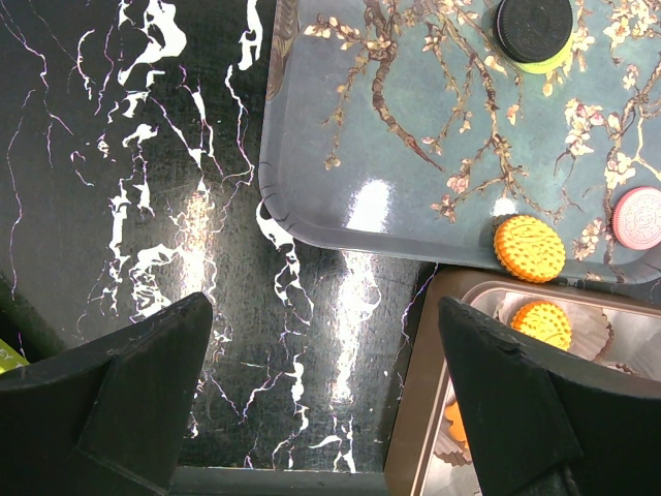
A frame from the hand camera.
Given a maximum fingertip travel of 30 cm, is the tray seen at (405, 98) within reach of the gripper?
Yes.
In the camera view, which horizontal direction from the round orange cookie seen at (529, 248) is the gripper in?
Left.
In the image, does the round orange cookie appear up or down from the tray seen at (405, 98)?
Down.
